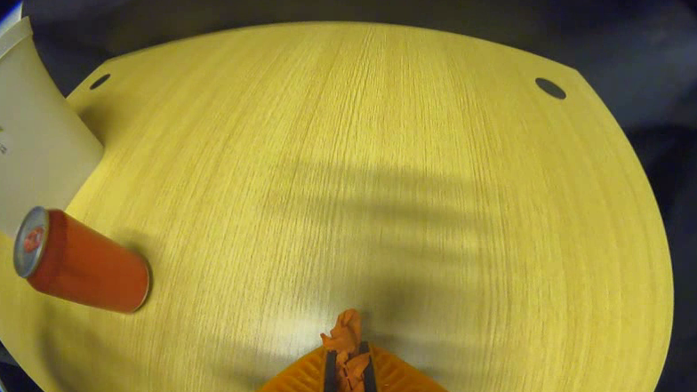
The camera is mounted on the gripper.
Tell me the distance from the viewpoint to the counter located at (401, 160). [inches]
roughly 10.0 in

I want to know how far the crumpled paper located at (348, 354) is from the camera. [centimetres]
roughly 11.5 cm

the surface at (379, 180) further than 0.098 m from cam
yes

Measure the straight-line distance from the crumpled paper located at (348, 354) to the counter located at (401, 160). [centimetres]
roughly 19.1 cm

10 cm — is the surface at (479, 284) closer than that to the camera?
no

